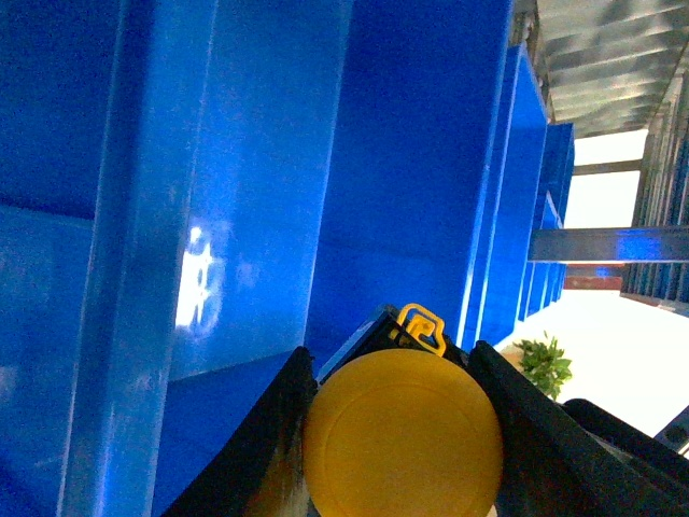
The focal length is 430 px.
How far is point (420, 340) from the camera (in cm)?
10.1
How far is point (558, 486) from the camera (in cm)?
6.3
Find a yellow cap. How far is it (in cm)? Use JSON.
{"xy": [405, 435], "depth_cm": 7.5}
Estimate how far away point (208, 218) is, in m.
0.359
